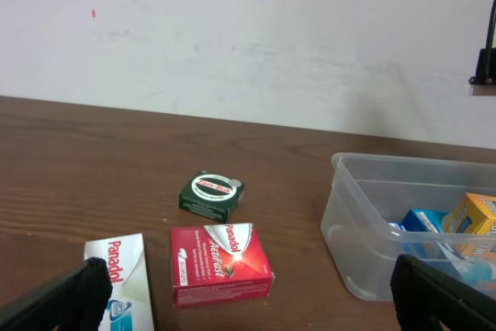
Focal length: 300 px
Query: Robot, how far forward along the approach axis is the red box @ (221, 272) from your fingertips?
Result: 123 millimeters.
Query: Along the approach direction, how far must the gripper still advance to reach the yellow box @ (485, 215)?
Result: 177 millimeters.
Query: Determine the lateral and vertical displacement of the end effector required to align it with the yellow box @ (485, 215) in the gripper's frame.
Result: Right by 245 millimeters; down by 104 millimeters.
